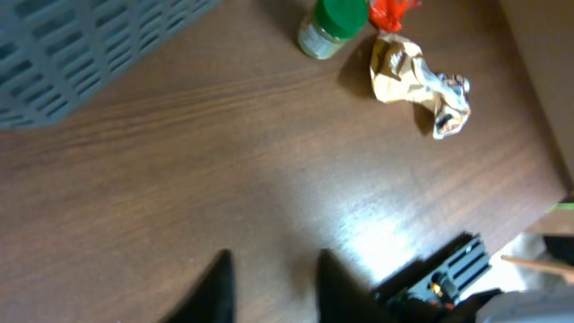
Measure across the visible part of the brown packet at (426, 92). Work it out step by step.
Real span ≈ 18.4 cm
Edge pixels: (372, 55), (466, 119)
Apparent span = √((466 − 372)² + (119 − 55)²) = 114 px
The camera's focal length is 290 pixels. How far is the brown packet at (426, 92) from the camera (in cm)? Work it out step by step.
Depth = focal length × real span ÷ apparent span = 290 × 18.4 ÷ 114 = 46.8 cm
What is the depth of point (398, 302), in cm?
39.0
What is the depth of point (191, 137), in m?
0.35
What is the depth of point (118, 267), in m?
0.30
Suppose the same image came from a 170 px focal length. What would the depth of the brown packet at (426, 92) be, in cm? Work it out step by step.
Depth = focal length × real span ÷ apparent span = 170 × 18.4 ÷ 114 = 27.4 cm
